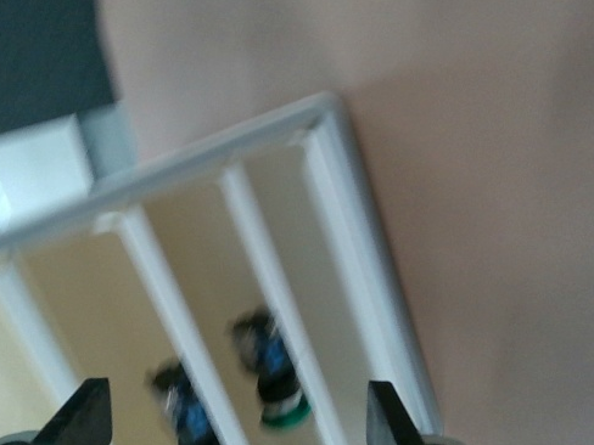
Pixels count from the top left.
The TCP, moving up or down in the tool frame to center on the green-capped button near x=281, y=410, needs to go 0.077m down.
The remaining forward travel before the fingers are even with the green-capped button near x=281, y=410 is 0.158m.
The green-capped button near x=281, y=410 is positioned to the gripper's right.
